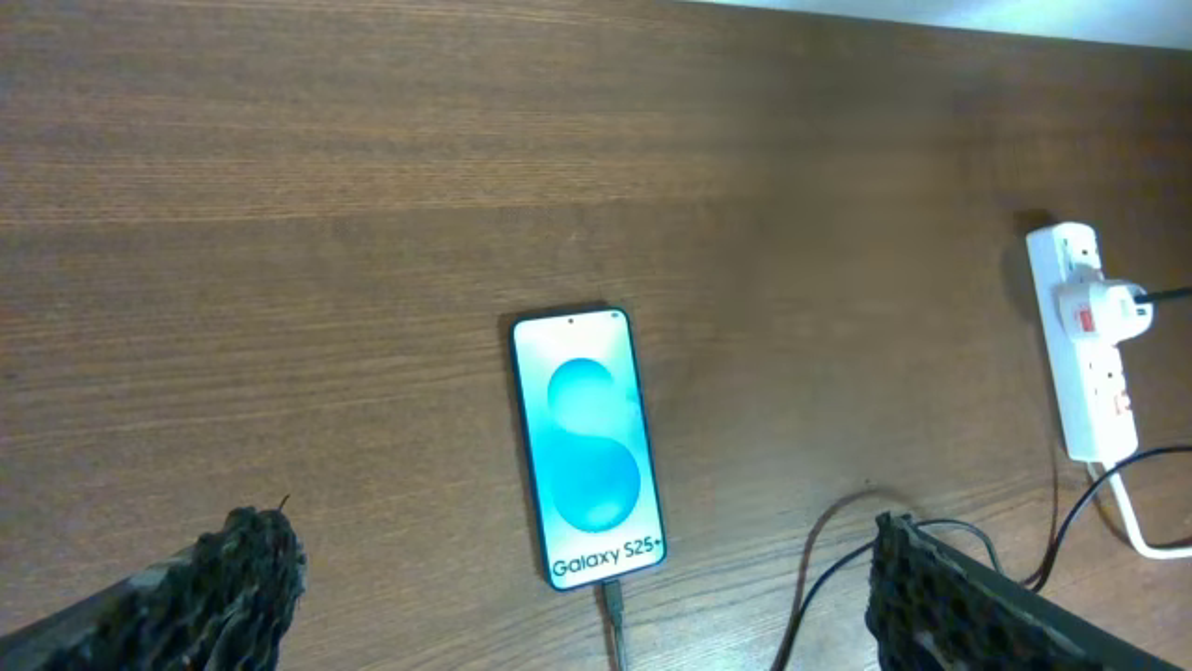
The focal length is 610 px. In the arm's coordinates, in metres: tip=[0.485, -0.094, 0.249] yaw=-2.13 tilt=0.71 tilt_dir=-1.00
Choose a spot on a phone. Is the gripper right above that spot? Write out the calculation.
Phone: at (580, 541)
Where the gripper would land: (433, 474)
Gap right in the image ≈ 0.083 m
Gap up in the image ≈ -0.039 m
Image right, in the arm's axes = (cos(yaw), sin(yaw)) = (cos(-2.13), sin(-2.13)) = (-0.531, -0.848)
Image up, in the arm's axes = (-sin(yaw), cos(yaw)) = (0.848, -0.531)
Move = gap right * image right + gap up * image up = 0.083 * (-0.531, -0.848) + (-0.039) * (0.848, -0.531) = (-0.077, -0.050) m
Goal = tip + move = (0.485, -0.094) + (-0.077, -0.050) = (0.408, -0.144) m
Length of the move = sqrt((-0.077)^2 + (-0.050)^2) = 0.092 m
Lined up (within 0.02 m)? 0.092 >= 0.02, so no
